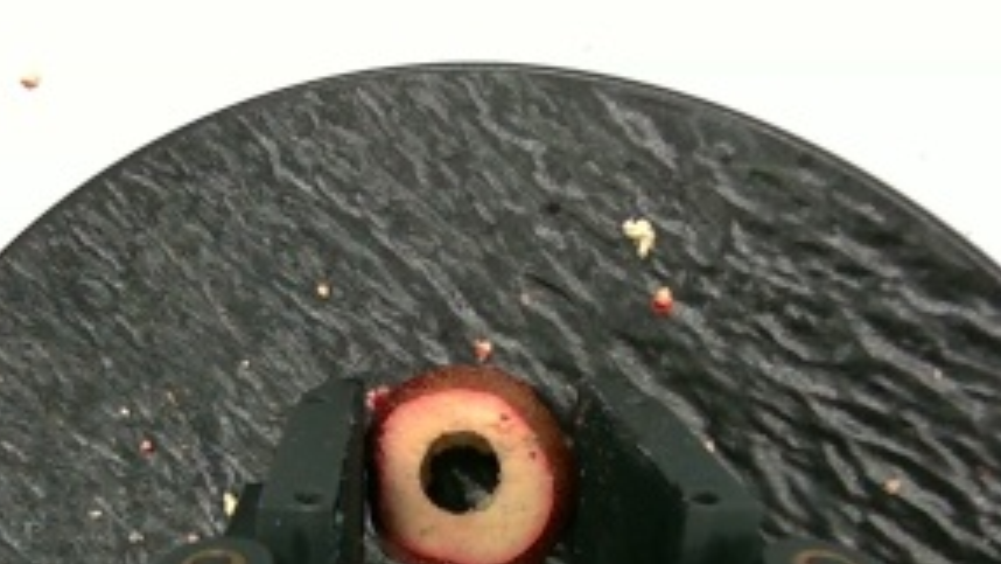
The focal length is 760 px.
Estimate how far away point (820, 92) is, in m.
0.13
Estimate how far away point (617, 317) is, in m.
0.11
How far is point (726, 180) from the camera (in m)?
0.11
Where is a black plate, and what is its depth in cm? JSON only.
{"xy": [428, 187], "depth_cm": 12.0}
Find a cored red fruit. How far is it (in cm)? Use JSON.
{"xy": [439, 478], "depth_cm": 9.3}
